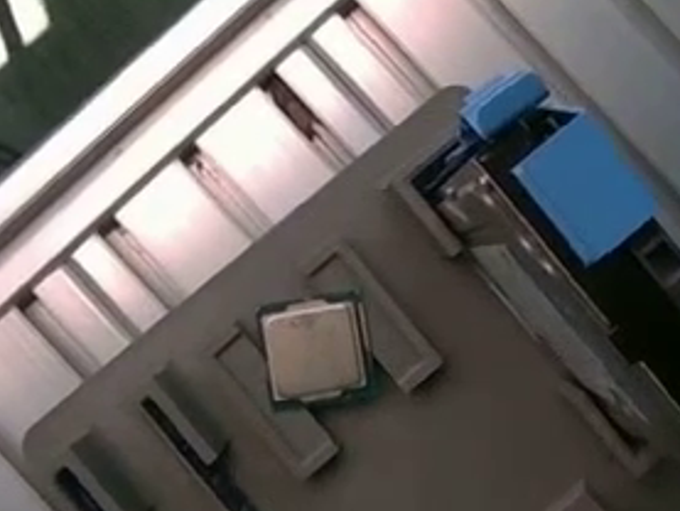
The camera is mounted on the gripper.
- What's the depth to the surface at (214,109)?
- That's 36.2 cm.
- Quick one: depth of the surface at (673,337)?
- Its depth is about 20.2 cm.
- What's the spatial distance between the surface at (8,458) and the surface at (150,448)?
- Just about 5.6 cm.
- The surface at (475,116) vs the surface at (150,448): is the first one nearer the camera? Yes or no?
- yes
- Camera-to-surface at (8,458) range?
- 36.7 cm, roughly.
- From where this photo was taken, how far away is the surface at (357,3)?
- About 36.1 cm.
